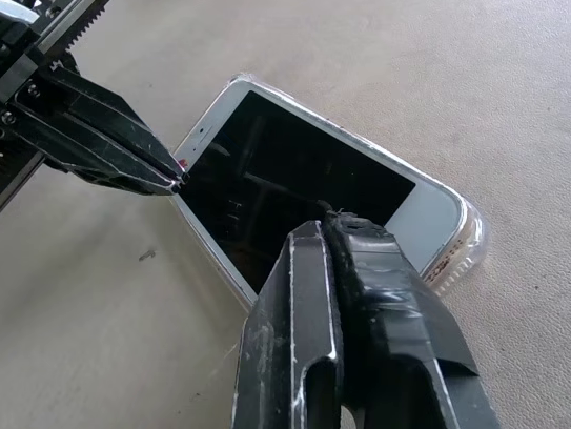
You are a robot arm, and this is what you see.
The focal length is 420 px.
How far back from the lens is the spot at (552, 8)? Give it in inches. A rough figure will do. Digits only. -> 5
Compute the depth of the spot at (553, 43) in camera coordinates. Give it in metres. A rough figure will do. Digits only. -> 0.13
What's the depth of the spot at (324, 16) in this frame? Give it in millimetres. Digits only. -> 202
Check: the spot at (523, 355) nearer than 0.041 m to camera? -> No.
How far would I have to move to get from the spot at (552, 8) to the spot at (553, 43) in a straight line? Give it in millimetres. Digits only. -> 17
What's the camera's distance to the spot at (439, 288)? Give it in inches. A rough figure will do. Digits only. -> 4
